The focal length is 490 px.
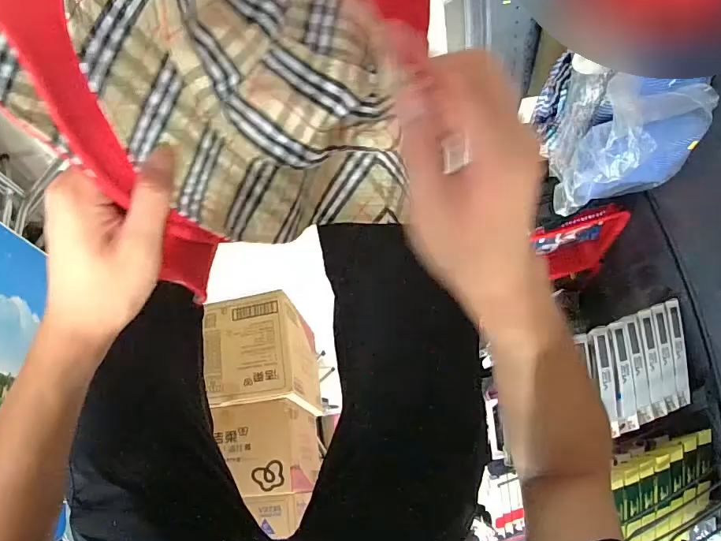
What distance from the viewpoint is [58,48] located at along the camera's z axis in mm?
158

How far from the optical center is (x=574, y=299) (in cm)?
124.7

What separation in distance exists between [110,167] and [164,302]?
22.8 cm

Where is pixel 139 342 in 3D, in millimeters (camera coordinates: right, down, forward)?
(-195, 69, 403)

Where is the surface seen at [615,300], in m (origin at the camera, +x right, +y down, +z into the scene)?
(0.700, 0.098, 1.183)

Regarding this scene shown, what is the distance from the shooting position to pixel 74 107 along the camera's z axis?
0.576ft

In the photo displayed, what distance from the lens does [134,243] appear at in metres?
0.219

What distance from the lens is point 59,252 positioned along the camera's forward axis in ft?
0.700

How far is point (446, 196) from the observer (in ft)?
0.729

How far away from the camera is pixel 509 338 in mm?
281

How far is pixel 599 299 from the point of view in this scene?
3.945 ft

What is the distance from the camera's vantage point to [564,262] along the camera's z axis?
3.745 feet

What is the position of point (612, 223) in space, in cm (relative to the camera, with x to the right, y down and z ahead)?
(60.5, -8.7, 103.2)
